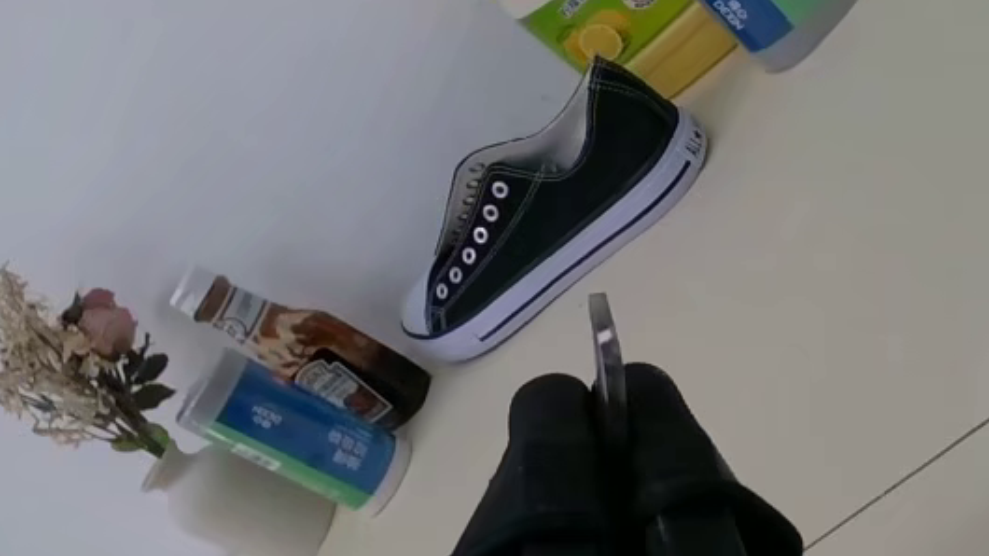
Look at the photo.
**Distance, the thin handle at (601, 346) to the black shoe at (555, 208)? Give it in cm.**
36.0

**Which sits further from the lens, the black shoe at (555, 208) or the thin handle at (601, 346)?**
black shoe

**Looking at the black shoe at (555, 208), how wide is it? Give it in cm.**
10.0

